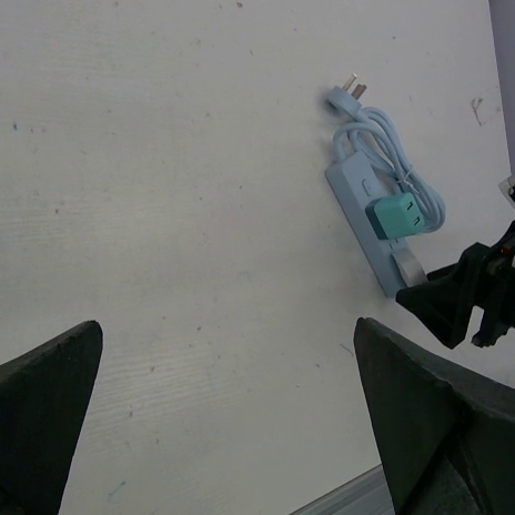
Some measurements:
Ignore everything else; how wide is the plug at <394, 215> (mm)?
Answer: About 48 mm
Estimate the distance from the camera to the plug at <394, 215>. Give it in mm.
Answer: About 432 mm
